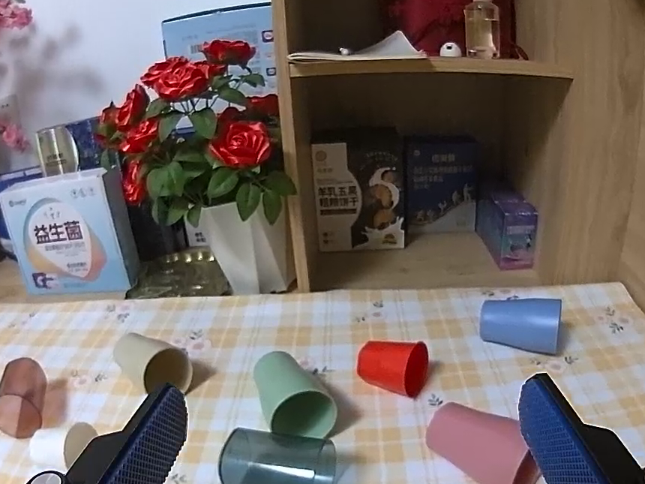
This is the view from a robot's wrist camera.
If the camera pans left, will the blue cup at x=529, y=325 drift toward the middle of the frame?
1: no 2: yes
1: no
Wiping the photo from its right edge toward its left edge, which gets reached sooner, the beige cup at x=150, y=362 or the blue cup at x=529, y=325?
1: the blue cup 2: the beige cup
1: the blue cup
